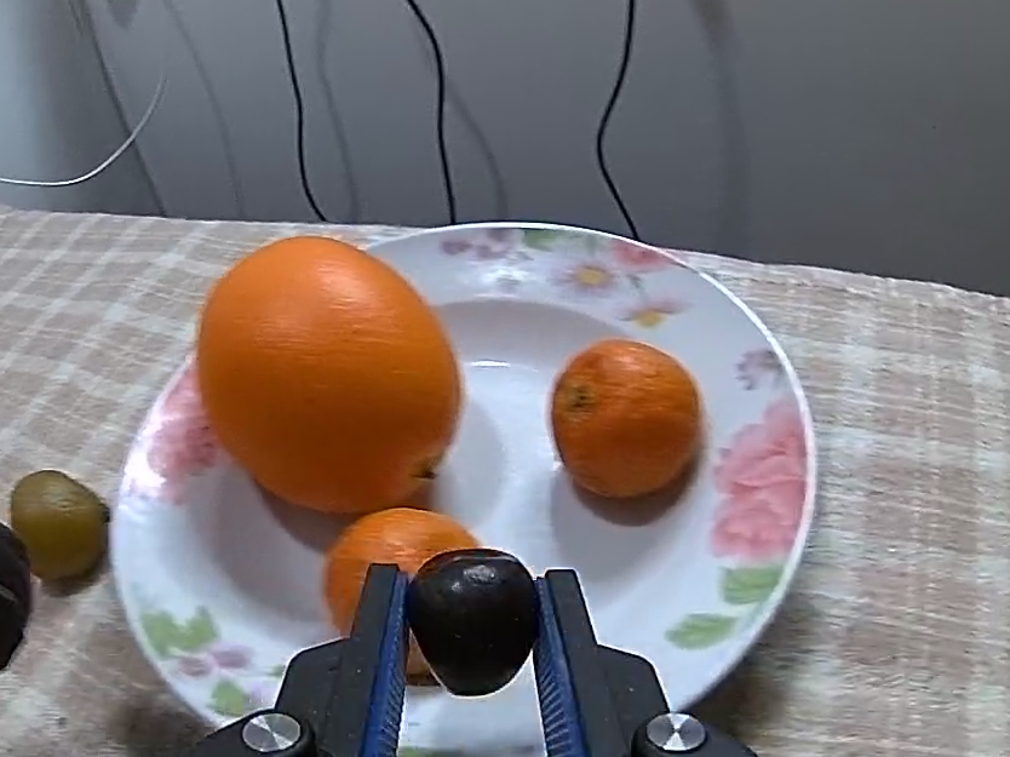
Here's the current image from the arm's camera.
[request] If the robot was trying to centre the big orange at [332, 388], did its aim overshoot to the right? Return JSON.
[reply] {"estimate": "yes"}
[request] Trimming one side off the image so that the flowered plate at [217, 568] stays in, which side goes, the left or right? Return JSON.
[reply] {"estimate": "right"}
